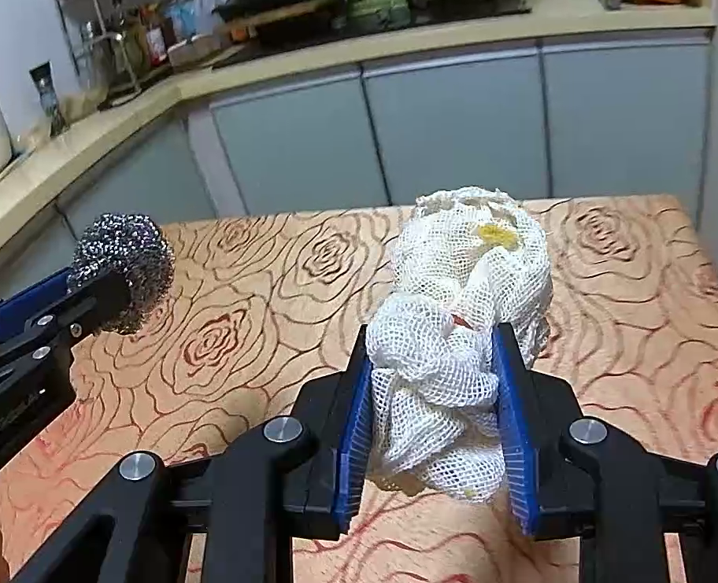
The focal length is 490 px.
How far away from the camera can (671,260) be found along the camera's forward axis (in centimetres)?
33.8

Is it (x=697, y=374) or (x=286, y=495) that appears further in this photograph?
(x=697, y=374)

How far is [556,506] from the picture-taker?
62 millimetres

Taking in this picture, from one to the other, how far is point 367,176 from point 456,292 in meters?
0.954

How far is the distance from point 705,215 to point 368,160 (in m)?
0.803

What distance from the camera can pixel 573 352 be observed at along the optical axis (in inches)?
11.98

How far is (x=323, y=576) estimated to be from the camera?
23.4cm

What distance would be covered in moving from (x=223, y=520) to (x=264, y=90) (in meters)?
1.027

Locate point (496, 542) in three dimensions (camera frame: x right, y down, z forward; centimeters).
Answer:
(6.6, 13.5, 22.4)

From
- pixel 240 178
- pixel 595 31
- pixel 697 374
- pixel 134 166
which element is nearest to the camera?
pixel 697 374

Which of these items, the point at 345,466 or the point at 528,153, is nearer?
the point at 345,466

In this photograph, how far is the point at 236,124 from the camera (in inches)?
40.25

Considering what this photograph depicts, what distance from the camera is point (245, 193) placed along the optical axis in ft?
3.717

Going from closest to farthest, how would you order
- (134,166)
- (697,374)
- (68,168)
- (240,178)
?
1. (697,374)
2. (68,168)
3. (134,166)
4. (240,178)

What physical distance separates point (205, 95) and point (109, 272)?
3.102ft

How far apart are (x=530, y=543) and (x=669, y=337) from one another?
17.3cm

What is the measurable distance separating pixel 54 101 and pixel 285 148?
0.604 m

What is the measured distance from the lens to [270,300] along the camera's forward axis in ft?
1.451

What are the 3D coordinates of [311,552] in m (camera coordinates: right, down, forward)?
(-0.032, 0.149, 0.247)

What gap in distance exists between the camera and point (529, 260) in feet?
0.406

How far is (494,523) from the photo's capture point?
0.764ft

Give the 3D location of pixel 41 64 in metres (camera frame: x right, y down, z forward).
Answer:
(-0.777, -0.483, 0.868)

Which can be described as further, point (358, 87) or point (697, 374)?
point (358, 87)
